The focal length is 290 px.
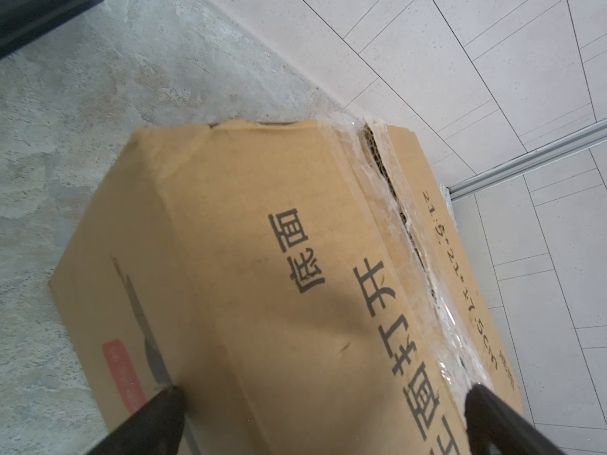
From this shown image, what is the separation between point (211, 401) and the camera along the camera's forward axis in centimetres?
8.6

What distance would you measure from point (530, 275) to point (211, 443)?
2.671ft

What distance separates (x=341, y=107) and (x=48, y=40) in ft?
1.355

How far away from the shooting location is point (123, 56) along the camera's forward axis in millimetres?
291

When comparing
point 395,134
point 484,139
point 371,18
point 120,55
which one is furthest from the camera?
point 484,139

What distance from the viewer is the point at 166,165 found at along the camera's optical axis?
86 millimetres

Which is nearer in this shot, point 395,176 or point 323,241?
point 323,241

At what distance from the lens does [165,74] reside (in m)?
0.315

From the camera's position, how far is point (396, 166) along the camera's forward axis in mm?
173

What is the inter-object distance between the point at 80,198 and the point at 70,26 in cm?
14.8

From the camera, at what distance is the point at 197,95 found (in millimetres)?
332

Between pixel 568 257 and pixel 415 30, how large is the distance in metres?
0.576

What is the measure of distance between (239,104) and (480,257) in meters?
0.715

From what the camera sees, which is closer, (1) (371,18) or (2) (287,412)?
(2) (287,412)

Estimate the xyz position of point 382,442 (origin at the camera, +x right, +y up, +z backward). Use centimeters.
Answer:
(2.7, -6.9, -9.6)

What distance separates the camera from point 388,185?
6.10 inches

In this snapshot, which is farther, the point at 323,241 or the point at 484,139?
the point at 484,139

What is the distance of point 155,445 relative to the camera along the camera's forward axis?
79mm

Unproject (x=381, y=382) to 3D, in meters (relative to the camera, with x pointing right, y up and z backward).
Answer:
(0.029, -0.054, -0.105)

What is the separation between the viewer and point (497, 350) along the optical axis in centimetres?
19.6

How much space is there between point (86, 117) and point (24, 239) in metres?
0.103

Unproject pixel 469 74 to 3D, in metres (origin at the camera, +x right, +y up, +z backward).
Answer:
(0.301, 0.258, -0.511)

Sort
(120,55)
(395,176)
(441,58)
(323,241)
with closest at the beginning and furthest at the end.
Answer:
(323,241), (395,176), (120,55), (441,58)
